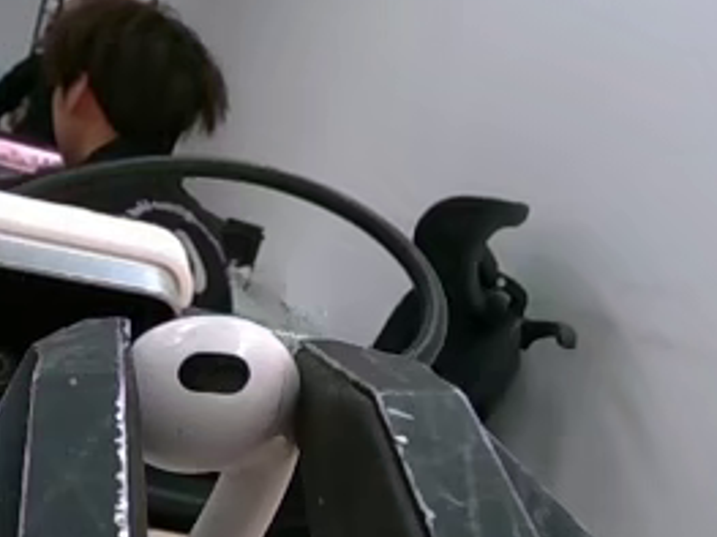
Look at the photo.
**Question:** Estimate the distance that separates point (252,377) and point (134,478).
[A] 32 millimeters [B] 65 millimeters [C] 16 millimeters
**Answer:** A

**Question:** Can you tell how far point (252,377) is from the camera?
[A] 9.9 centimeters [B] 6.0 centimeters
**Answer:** A

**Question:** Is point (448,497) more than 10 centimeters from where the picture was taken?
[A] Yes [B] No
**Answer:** B

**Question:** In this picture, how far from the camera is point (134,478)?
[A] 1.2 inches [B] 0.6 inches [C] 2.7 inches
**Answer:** C

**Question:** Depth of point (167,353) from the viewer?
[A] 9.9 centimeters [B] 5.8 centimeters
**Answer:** A

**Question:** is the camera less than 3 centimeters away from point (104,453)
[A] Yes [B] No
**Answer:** B

